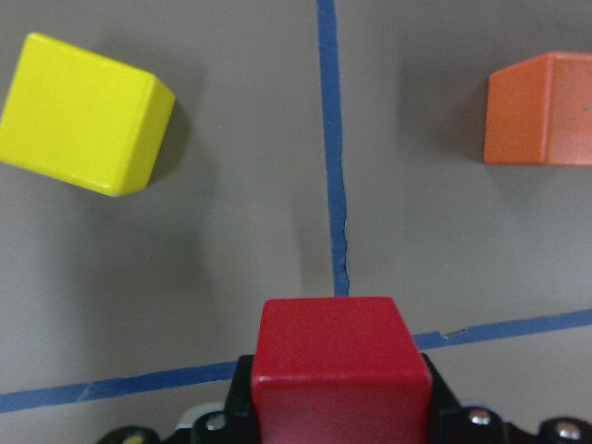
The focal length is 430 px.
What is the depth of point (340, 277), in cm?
23.2
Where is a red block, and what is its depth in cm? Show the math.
Position in the image: (342, 376)
Edges: (253, 370), (428, 370)
Span in pixels = 428 - 253 = 175 px
Actual span ~ 5.0 cm
Distance from the camera = focal length * actual span / span in pixels = 430 * 5.0 / 175 = 12.3 cm
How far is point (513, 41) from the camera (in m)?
0.227
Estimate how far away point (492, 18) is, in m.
0.225
